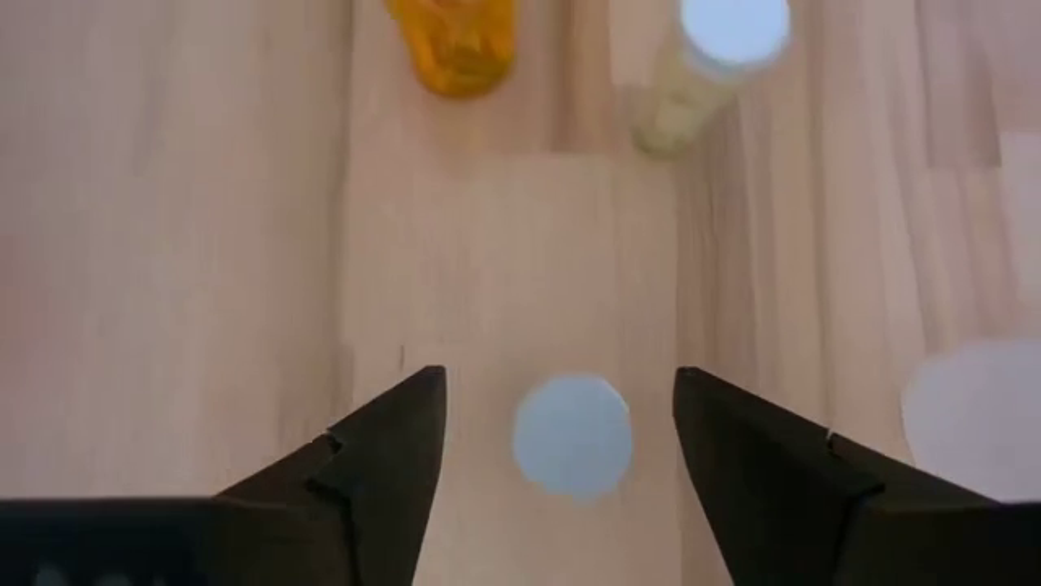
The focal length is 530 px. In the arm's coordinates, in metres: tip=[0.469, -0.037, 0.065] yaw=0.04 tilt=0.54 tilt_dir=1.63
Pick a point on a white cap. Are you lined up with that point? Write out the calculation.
White cap: at (573, 438)
Going straight down, the gripper lands at: (568, 386)
Offset right in the picture ≈ 0.002 m
Offset up in the picture ≈ -0.011 m
Picture right, in the arm's axes = (cos(yaw), sin(yaw)) = (cos(0.04), sin(0.04)) = (0.999, 0.040)
Picture up, in the arm's axes = (-sin(yaw), cos(yaw)) = (-0.040, 0.999)
Move = offset right · picture right + offset up · picture up = 0.002 · (0.999, 0.040) + (-0.011) · (-0.040, 0.999) = (0.002, -0.011) m
Target = tip + move = (0.469, -0.037) + (0.002, -0.011) = (0.471, -0.048) m
Length of the move = √(0.002² + (-0.011)²) = 0.011 m
Lined up (within 0.02 m)? 0.011 < 0.02, so yes
